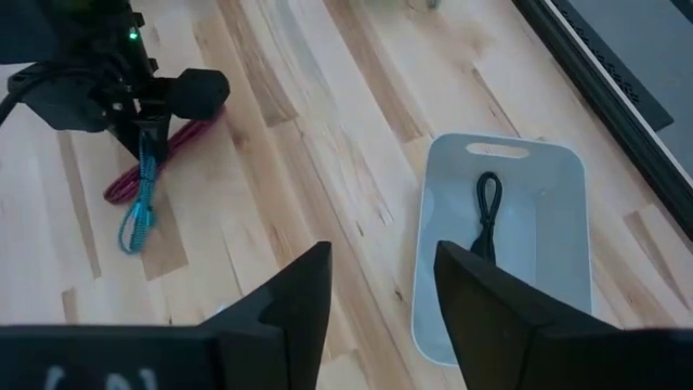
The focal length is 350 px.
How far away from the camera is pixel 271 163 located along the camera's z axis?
15.80 inches

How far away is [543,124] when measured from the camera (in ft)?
1.336

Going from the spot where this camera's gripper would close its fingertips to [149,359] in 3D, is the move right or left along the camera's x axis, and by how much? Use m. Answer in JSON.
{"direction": "left", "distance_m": 0.030}

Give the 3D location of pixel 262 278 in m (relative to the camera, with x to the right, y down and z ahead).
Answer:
(-0.092, 0.086, 0.363)

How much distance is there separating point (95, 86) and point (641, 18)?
198.8cm

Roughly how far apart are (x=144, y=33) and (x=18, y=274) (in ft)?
1.064

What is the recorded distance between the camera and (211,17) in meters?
0.466

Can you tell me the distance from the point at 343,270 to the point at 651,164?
0.349m

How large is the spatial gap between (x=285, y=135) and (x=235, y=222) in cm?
11.5

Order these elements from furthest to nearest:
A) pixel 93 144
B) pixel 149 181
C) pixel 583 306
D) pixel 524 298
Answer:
pixel 93 144
pixel 149 181
pixel 583 306
pixel 524 298

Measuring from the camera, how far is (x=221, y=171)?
40.0cm

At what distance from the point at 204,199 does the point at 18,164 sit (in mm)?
232

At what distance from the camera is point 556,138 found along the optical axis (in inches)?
15.79

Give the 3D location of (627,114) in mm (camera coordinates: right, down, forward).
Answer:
(309, -92, 388)

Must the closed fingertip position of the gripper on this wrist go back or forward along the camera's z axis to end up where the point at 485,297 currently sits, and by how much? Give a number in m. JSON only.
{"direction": "back", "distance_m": 0.035}

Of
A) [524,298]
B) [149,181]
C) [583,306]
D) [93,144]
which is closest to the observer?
[524,298]

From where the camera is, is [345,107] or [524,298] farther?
[345,107]

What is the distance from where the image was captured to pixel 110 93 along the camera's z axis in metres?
0.288

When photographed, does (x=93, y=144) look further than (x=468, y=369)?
Yes

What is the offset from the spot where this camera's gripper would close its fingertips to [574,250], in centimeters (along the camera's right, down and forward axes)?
(18.0, 2.8, 18.8)

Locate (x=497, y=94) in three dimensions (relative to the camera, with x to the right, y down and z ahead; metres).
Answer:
(0.176, -0.122, 0.420)

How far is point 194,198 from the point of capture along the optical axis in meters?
0.391

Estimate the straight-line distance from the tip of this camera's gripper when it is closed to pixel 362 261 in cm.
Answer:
26.1

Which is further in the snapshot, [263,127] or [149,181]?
[263,127]

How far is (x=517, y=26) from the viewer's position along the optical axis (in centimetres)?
44.9

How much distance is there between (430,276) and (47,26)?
35.7 cm

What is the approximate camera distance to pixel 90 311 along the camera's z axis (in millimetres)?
356
